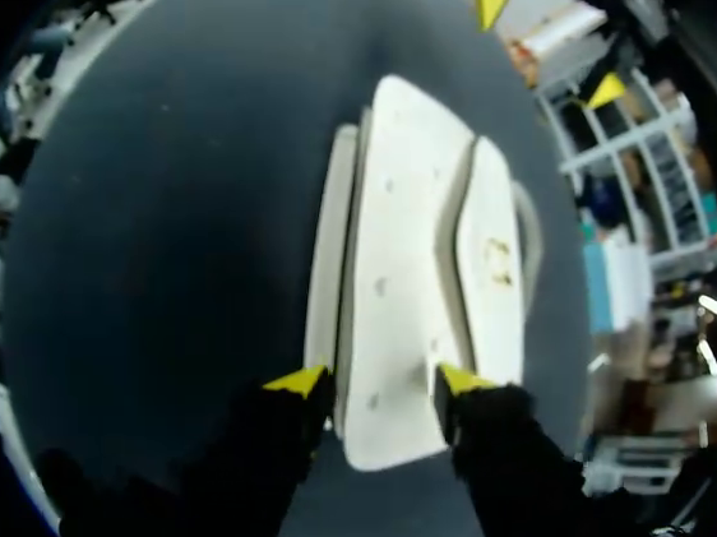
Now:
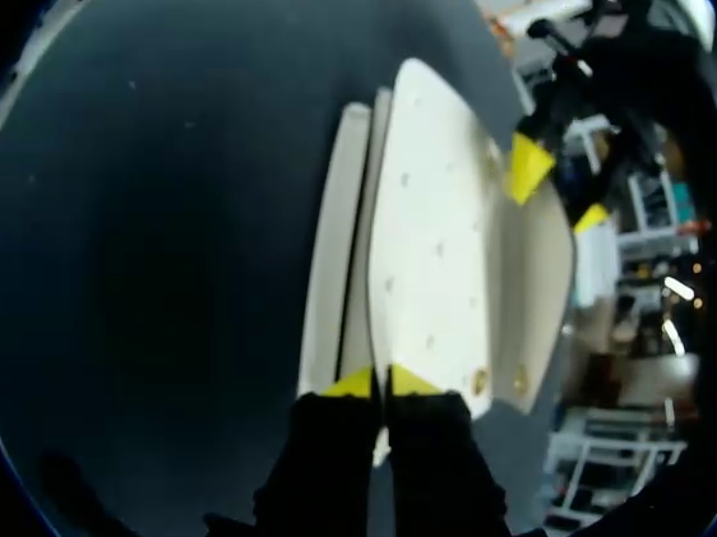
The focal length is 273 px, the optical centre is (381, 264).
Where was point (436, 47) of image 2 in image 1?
[447, 71]
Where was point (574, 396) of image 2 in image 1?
[607, 425]
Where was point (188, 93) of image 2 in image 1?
[208, 120]
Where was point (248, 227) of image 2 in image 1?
[257, 237]
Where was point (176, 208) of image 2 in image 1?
[195, 218]
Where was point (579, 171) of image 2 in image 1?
[611, 192]
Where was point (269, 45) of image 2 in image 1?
[282, 76]
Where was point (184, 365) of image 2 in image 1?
[189, 354]
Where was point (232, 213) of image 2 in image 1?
[244, 225]
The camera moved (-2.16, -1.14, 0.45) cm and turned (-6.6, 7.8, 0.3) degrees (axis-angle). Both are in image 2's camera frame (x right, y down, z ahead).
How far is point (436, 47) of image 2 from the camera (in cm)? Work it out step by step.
In image 1: (447, 71)
Lens distortion: too large to triangulate
Depth by eye: about 25.7 cm
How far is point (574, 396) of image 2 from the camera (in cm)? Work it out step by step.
In image 1: (607, 425)
Lens distortion: too large to triangulate
Depth by eye: about 265.0 cm
